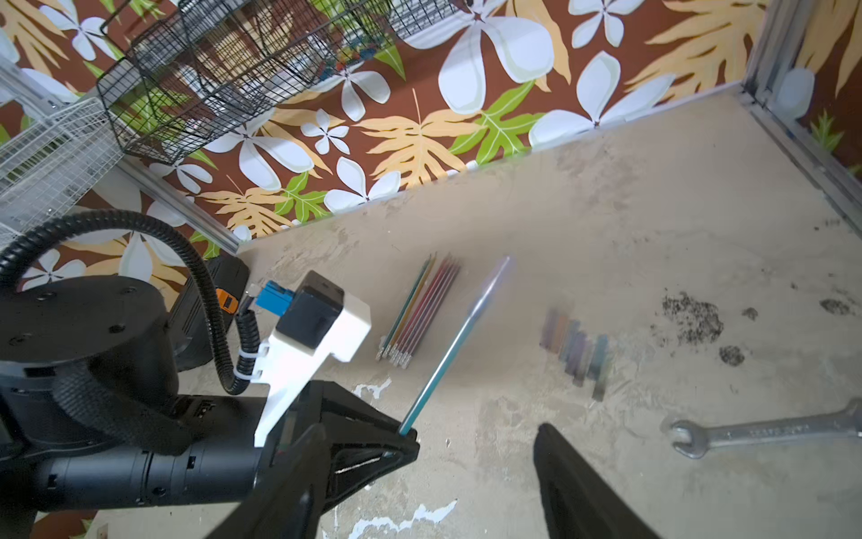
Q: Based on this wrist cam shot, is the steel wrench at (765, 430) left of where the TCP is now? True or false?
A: false
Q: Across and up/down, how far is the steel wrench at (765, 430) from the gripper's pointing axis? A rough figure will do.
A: 28 centimetres to the right and 14 centimetres down.
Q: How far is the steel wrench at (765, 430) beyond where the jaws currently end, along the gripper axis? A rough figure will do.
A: Approximately 11 centimetres.
